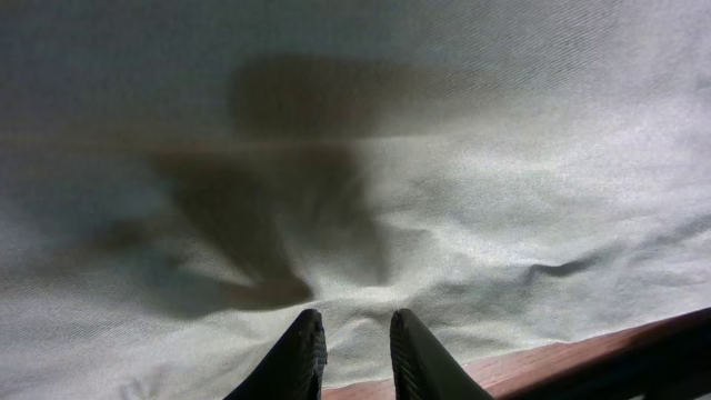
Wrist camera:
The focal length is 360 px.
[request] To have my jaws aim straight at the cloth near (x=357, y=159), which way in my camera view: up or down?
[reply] Up
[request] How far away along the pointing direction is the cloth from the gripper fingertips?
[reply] 1.2 cm
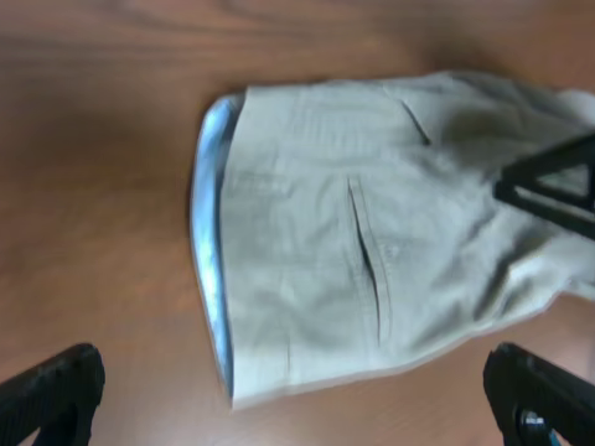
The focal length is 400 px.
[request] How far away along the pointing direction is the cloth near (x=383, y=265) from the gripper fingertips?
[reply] 21.9 cm
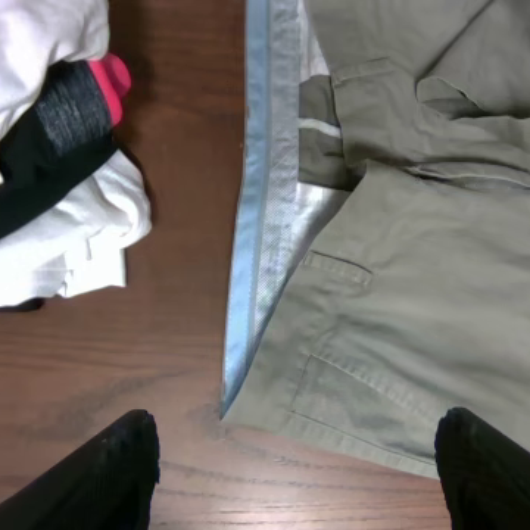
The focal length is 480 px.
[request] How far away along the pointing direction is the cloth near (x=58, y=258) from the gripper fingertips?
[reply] 19.7 cm
